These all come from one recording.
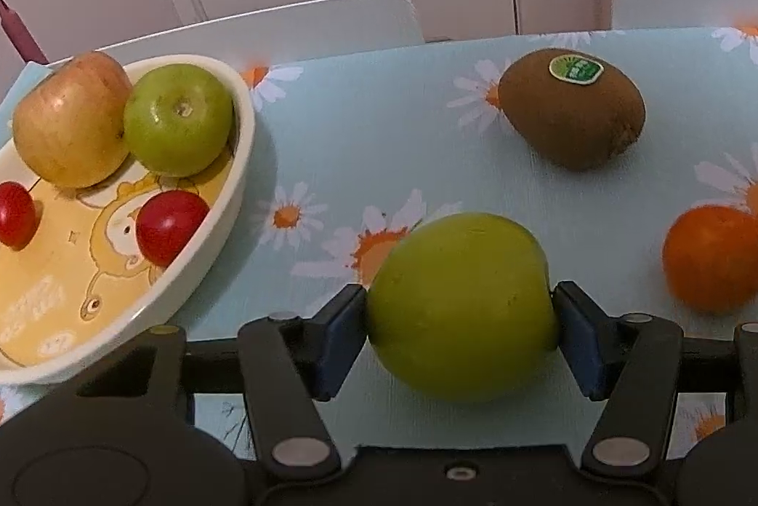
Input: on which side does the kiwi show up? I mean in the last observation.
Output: right
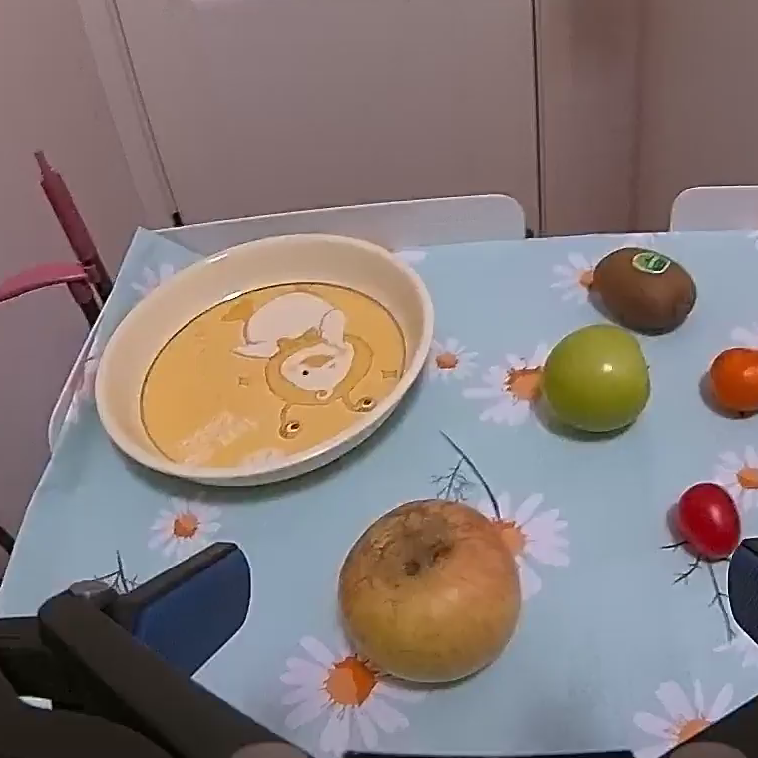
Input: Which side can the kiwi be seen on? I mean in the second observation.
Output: right
